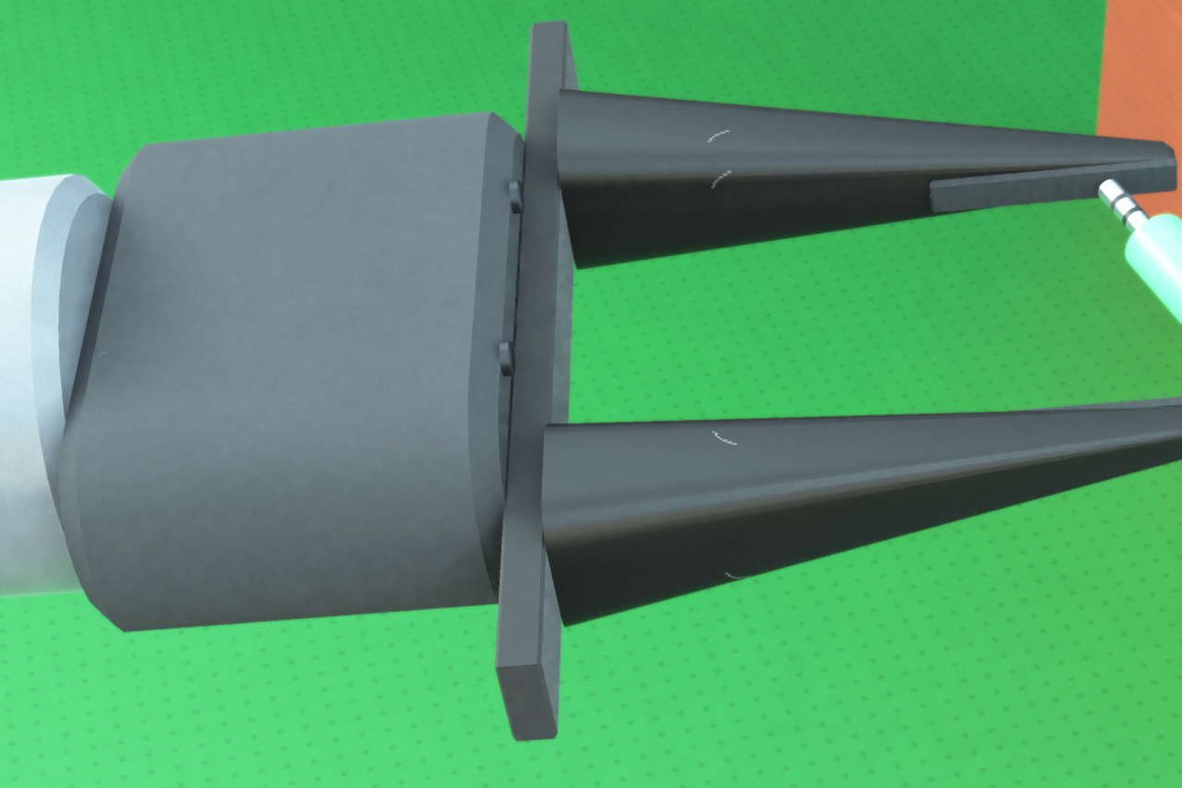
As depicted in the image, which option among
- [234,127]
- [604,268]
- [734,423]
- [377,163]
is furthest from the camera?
[234,127]

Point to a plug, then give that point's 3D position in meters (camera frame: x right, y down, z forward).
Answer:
[1150, 244], at (0.080, -0.021, 0.397)

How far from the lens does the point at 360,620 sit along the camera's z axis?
1962 mm

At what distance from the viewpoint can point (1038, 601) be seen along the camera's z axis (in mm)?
1956

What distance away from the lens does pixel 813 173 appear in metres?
0.415

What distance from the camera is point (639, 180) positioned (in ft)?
1.366

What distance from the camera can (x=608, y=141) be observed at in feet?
1.371

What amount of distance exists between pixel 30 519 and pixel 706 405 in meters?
1.787

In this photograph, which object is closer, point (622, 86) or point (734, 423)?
point (734, 423)

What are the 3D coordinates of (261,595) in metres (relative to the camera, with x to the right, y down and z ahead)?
(-0.045, 0.028, 0.382)

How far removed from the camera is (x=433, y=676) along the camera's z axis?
190.9 cm

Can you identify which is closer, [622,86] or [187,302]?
[187,302]

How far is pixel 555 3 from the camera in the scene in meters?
2.751

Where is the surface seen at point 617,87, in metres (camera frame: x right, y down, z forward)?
(0.025, -0.288, 2.603)

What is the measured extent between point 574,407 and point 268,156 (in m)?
1.757

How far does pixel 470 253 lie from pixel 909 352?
72.73 inches

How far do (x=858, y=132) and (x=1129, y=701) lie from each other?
150.3cm

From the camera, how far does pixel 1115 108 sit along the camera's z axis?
2406 mm
